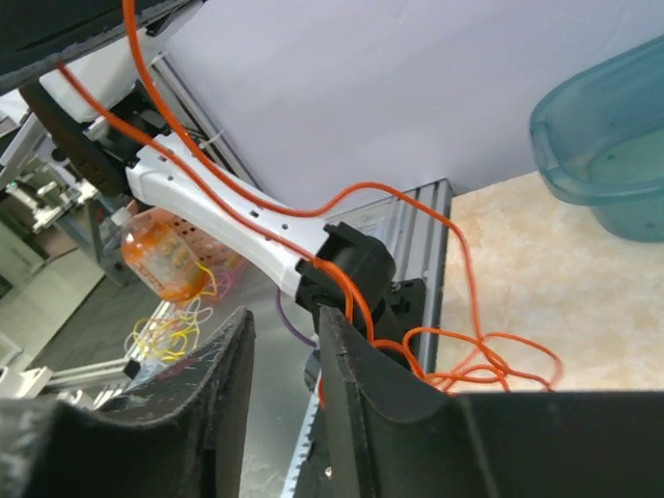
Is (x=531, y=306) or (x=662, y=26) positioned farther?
(x=662, y=26)

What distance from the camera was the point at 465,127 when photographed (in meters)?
0.62

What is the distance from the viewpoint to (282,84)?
642 mm

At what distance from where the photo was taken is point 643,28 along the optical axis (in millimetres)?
502

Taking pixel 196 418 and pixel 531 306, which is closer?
pixel 196 418

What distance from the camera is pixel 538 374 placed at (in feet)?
1.24

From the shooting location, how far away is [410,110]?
623 mm

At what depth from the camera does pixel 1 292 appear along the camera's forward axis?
4570 mm

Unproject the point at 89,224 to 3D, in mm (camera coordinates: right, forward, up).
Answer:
(-1871, 3330, 188)

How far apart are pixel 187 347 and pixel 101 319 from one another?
3.04m

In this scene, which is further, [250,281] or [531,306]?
[250,281]

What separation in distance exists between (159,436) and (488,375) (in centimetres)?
40.1

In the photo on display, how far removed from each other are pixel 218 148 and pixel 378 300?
1.450 feet

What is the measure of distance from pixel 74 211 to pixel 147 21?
3.65 meters

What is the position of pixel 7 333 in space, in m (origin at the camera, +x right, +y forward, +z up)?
(-3.126, 4.076, -0.816)

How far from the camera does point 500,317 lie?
44.2cm

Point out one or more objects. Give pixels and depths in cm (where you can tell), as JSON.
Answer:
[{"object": "taut orange strand", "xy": [195, 150]}, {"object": "loose orange coils", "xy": [483, 363], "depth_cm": 41.3}]

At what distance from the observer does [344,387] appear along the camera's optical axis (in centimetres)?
8.2
